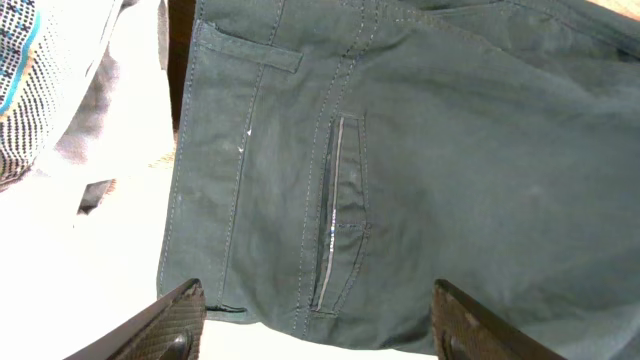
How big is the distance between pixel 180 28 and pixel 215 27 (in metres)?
0.02

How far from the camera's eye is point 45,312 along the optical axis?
197 millimetres

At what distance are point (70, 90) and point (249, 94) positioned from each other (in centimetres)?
9.3

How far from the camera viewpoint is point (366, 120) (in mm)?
219

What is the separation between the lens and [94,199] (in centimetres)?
18.6

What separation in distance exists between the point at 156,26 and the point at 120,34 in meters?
0.01

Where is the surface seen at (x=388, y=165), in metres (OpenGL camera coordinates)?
(0.047, 0.011, -0.227)

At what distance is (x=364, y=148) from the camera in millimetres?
221

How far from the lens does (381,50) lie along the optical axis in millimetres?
212

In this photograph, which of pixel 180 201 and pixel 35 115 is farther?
pixel 180 201

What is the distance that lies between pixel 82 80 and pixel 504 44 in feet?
0.84

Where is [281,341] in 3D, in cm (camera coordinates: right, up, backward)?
(-3.0, -12.3, -24.7)

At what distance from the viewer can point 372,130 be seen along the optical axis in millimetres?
221

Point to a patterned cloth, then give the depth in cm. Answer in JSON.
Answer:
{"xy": [20, 90], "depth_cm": 12.1}

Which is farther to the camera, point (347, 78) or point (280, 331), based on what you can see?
point (280, 331)

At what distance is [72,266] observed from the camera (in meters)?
0.20

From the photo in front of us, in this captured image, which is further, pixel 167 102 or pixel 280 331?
pixel 280 331

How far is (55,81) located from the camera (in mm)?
122
